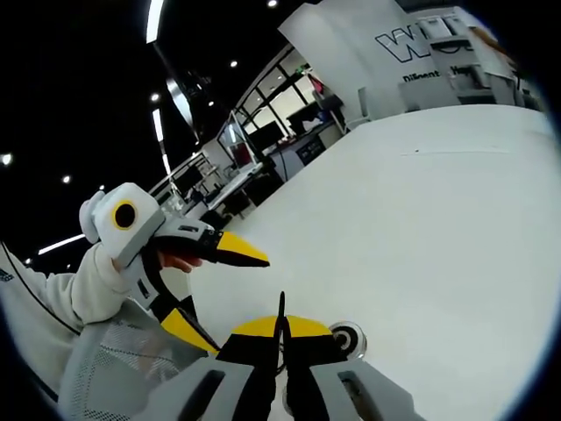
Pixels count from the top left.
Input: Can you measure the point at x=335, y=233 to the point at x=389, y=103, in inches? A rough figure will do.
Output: About 74 in.
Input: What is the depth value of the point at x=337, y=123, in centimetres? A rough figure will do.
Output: About 202 cm.
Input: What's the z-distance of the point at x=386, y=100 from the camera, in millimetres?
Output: About 1339 mm.
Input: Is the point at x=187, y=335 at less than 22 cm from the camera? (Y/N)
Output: Y.
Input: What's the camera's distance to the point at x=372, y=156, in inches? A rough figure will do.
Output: About 17 in.
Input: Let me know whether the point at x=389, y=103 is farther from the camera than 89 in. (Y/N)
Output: N.
